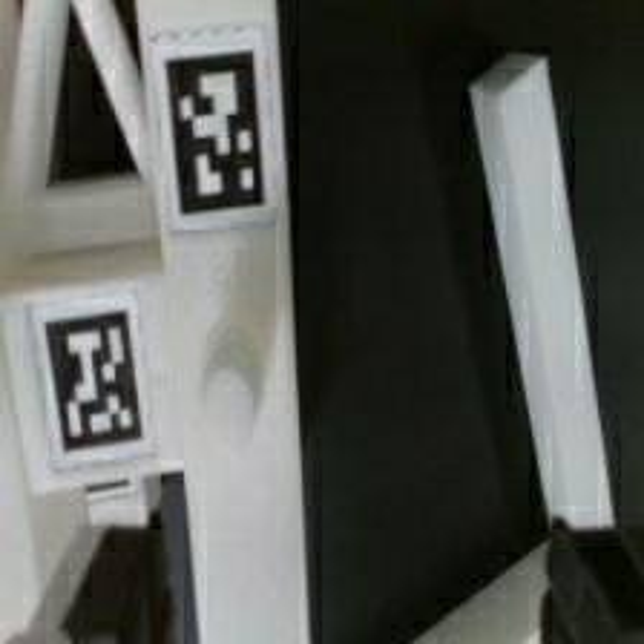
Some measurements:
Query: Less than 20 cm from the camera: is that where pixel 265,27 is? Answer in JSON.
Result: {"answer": true}
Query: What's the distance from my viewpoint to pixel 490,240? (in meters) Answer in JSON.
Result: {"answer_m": 0.221}
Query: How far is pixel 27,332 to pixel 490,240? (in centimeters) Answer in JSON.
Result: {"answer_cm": 18.9}
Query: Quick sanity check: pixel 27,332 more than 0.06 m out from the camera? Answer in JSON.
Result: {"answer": true}
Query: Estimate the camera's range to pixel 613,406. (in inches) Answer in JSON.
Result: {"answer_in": 9.6}
